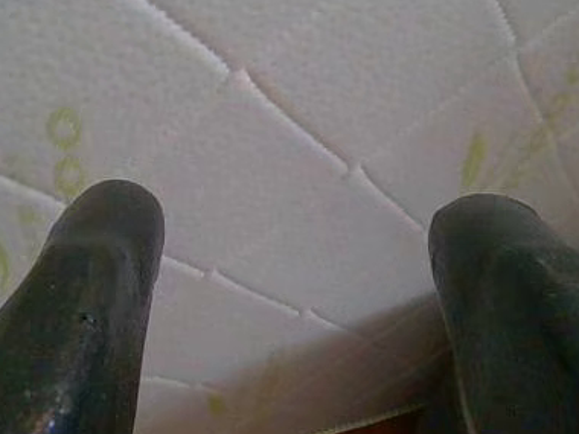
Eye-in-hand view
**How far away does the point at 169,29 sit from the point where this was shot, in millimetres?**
roughly 251mm

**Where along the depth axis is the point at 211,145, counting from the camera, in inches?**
roughly 12.1in

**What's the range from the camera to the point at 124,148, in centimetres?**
roughly 28.9cm

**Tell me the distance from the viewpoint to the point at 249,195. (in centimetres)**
roughly 34.6cm

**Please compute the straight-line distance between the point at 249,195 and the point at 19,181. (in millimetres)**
roughly 123mm

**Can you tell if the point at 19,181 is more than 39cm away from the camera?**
no

